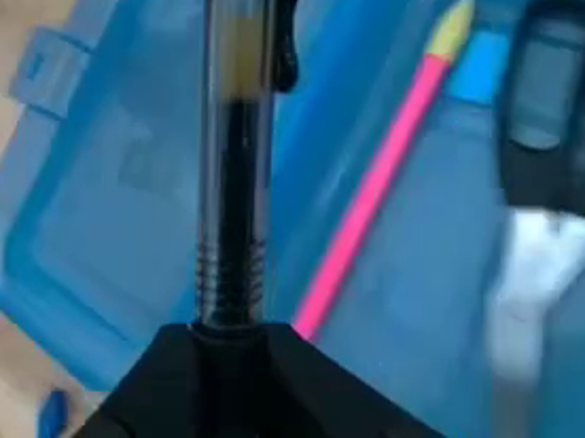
- How far does the surface at 278,7 lie from the point of view of this shot?
- I'd say 8.3 centimetres.
- Please tell me the depth of the surface at 571,170 as seen from the camera.
- About 23.3 centimetres from the camera.
- Looking at this photo, what's the depth of the surface at 246,417?
- 9.3 centimetres.
- Estimate the distance between the camera and the surface at 98,246.
- I'd estimate 29.9 centimetres.
- Depth-wise, which is further back, the surface at 475,257 or the surface at 117,168?
- The surface at 117,168 is further away.
